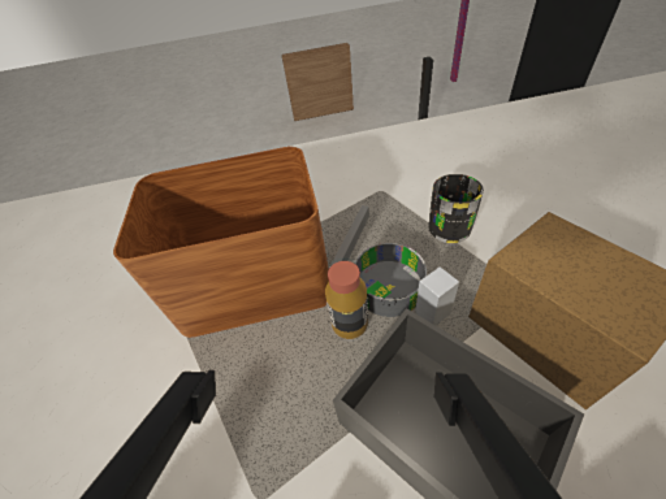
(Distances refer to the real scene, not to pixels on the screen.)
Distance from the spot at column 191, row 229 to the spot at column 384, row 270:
0.259m
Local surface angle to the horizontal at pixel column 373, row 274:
0 deg
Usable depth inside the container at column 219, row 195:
0.136m
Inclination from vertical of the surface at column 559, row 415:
1 deg
